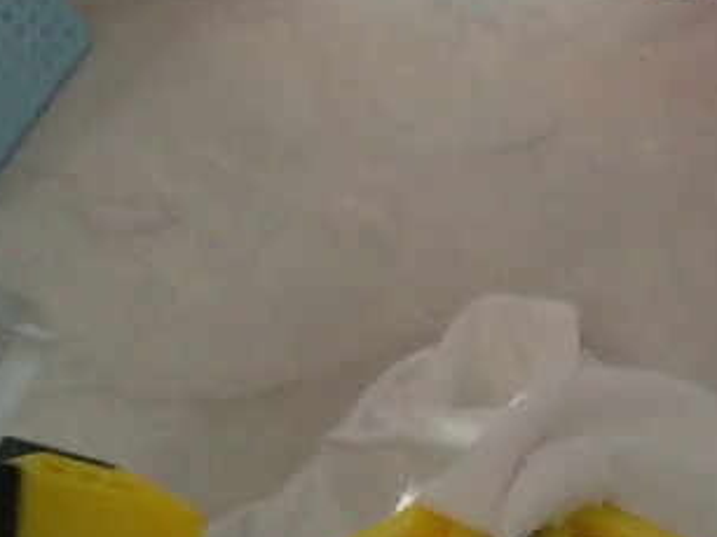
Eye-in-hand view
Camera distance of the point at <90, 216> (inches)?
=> Around 24.5 in.
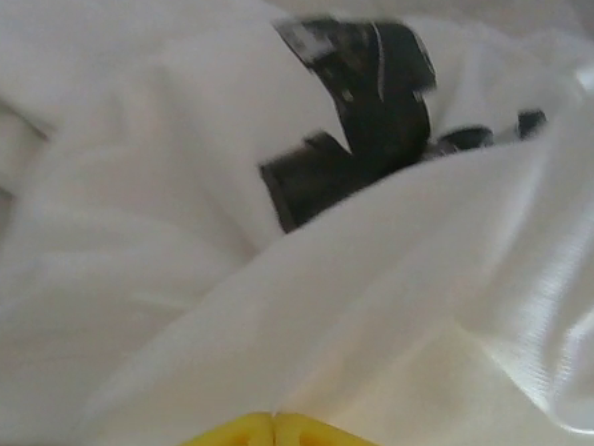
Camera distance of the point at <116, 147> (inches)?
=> Around 5.9 in.
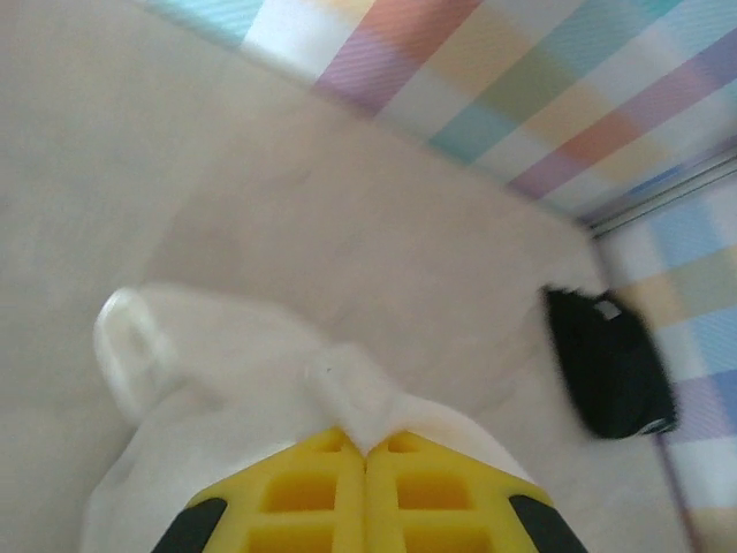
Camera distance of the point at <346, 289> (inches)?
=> Around 15.9 in.
